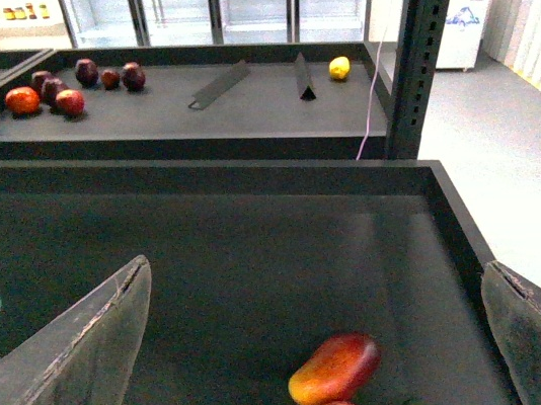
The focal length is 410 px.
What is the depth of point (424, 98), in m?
0.748
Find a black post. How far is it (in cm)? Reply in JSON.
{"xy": [418, 36], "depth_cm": 67.3}
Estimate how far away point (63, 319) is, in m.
0.075
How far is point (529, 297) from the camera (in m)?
0.083
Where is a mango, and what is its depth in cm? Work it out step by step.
Position in the image: (334, 370)
Edge pixels: (315, 352), (355, 392)
Size in pixels = sqrt((355 - 315)^2 + (392 - 352)^2) = 57 px
True size: about 6.3 cm
Depth = focal length * true size / size in pixels = 410 * 6.3 / 57 = 45.3 cm
